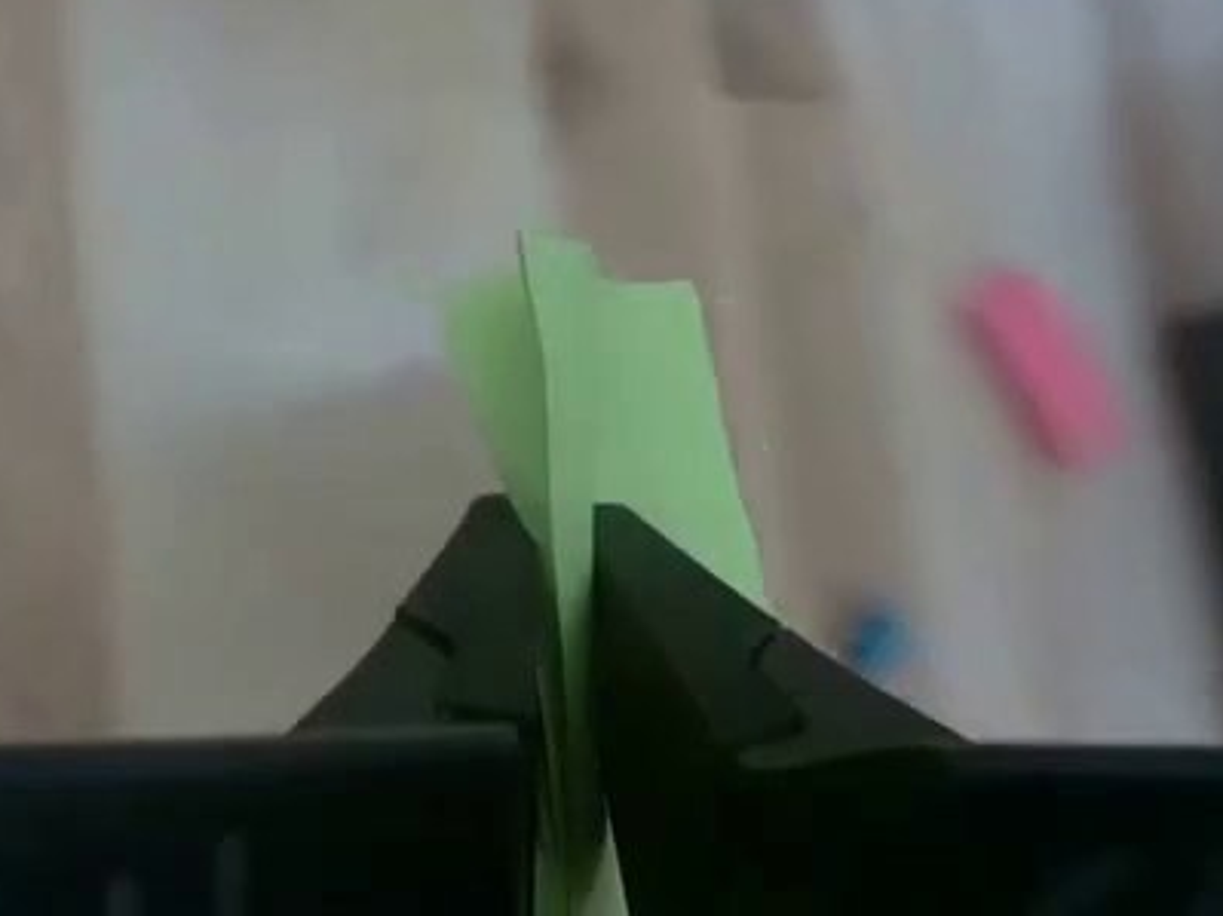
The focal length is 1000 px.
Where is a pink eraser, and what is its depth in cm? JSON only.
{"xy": [1037, 353], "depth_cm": 23.4}
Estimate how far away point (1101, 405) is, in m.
0.240
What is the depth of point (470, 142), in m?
0.189
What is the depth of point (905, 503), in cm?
22.0
